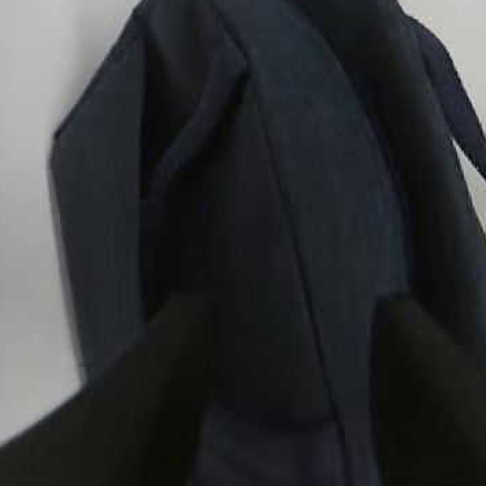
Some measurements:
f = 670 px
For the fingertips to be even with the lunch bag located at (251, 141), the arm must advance 11 cm.
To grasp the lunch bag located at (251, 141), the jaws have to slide left.
